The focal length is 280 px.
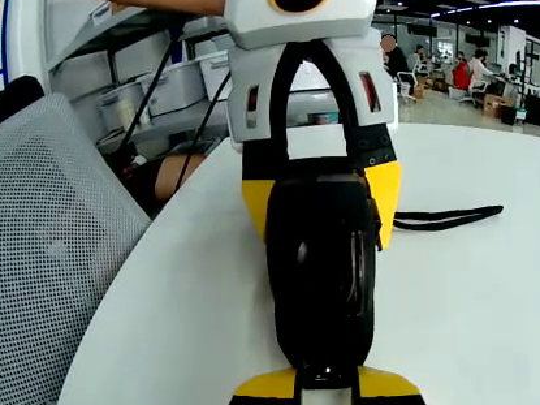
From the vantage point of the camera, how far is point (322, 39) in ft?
0.463

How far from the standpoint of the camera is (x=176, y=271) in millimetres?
210

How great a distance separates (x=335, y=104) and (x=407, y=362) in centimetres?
90.6

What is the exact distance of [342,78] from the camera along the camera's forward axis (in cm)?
14.4

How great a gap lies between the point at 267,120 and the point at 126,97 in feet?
4.708

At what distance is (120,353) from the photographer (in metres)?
0.147

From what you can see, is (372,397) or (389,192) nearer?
(372,397)

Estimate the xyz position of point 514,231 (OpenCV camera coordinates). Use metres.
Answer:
(0.210, 0.018, 0.169)

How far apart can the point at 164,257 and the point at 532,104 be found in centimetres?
491.0

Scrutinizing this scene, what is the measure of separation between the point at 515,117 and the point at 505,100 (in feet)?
0.982

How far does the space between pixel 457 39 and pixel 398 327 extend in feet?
20.387

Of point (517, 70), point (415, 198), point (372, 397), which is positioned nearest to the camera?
point (372, 397)

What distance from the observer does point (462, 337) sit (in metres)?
0.110

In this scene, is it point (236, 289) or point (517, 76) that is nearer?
point (236, 289)

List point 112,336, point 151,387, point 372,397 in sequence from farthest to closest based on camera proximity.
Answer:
point 112,336, point 151,387, point 372,397

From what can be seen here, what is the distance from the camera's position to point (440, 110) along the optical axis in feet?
10.629

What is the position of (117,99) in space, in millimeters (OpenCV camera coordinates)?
(-835, -558, 1241)

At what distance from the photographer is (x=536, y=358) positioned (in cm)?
7.8

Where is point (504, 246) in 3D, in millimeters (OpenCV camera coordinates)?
(184, 30, 158)

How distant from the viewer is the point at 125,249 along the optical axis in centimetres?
26.1

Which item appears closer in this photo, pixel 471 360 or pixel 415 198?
pixel 471 360

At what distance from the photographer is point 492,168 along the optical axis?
0.889ft

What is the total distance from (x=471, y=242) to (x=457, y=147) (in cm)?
23.8
